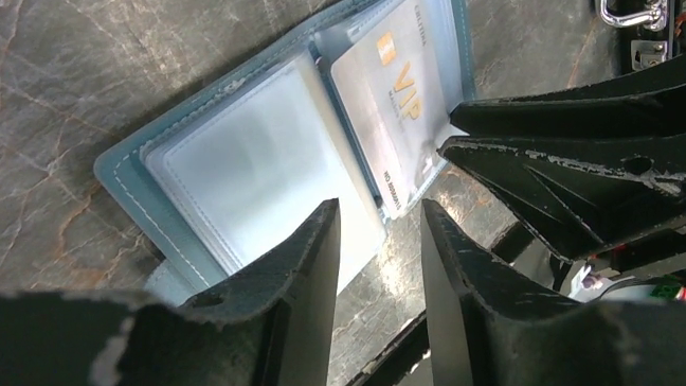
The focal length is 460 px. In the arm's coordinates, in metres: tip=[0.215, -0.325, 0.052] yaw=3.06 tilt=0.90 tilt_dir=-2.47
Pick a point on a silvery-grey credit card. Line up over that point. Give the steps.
Silvery-grey credit card: pixel (386, 81)
Where the gripper would land: (320, 183)
Gap right in the picture ~ 0.030 m
Gap up in the picture ~ 0.036 m
Picture right, in the arm's axes = (cos(yaw), sin(yaw)) = (cos(3.06), sin(3.06)) = (-0.997, 0.082)
Picture up, in the arm's axes = (-sin(yaw), cos(yaw)) = (-0.082, -0.997)
Move = gap right * picture right + gap up * picture up = 0.030 * (-0.997, 0.082) + 0.036 * (-0.082, -0.997) = (-0.033, -0.033) m
Goal = tip + move = (0.215, -0.325) + (-0.033, -0.033) = (0.182, -0.358) m
Length of the move = sqrt((-0.033)**2 + (-0.033)**2) = 0.047 m
Lined up before moving (within 0.02 m)? 0.047 >= 0.02, so no
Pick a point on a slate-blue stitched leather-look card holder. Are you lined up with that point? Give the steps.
Slate-blue stitched leather-look card holder: pixel (221, 174)
Where the gripper would land: (320, 183)
Gap right in the picture ~ -0.037 m
Gap up in the picture ~ 0.013 m
Picture right, in the arm's axes = (cos(yaw), sin(yaw)) = (cos(3.06), sin(3.06)) = (-0.997, 0.082)
Picture up, in the arm's axes = (-sin(yaw), cos(yaw)) = (-0.082, -0.997)
Move = gap right * picture right + gap up * picture up = -0.037 * (-0.997, 0.082) + 0.013 * (-0.082, -0.997) = (0.036, -0.016) m
Goal = tip + move = (0.215, -0.325) + (0.036, -0.016) = (0.251, -0.341) m
Length of the move = sqrt(0.036**2 + (-0.016)**2) = 0.039 m
Lined up (within 0.02 m)? 0.039 >= 0.02, so no
